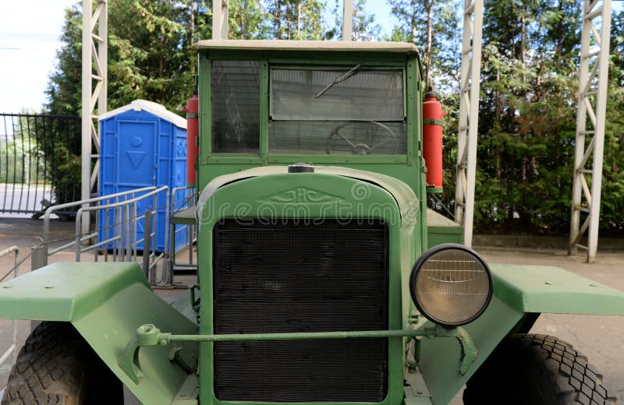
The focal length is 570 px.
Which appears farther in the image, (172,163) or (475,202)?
(475,202)

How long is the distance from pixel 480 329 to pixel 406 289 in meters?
0.43

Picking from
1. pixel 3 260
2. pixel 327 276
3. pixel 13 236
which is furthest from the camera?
pixel 13 236

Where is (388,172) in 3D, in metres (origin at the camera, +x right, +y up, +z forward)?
(0.46, 0.18, 3.40)

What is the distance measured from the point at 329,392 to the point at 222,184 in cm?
109

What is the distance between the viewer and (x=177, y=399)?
2604mm

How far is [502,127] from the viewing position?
12.4 m

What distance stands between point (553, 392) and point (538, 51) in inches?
505

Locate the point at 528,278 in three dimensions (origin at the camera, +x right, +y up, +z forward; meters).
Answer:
(1.08, -0.38, 2.83)

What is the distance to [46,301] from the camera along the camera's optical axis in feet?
8.00

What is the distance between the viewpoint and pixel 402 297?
8.45 ft

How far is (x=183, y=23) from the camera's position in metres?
15.8

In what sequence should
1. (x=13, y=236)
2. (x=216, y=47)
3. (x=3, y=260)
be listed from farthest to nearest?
(x=13, y=236)
(x=3, y=260)
(x=216, y=47)

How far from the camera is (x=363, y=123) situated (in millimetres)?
3410

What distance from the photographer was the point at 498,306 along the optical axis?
2787 millimetres

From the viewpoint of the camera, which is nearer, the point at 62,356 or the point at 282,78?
the point at 62,356

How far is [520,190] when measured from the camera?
11.9 m

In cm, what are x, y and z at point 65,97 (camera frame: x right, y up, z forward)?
(-662, 282, 1531)

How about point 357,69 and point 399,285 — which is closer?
point 399,285

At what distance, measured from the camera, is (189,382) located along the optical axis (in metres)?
2.78

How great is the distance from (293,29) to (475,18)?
319 inches

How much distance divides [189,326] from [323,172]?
4.83ft

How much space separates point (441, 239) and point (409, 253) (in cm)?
155
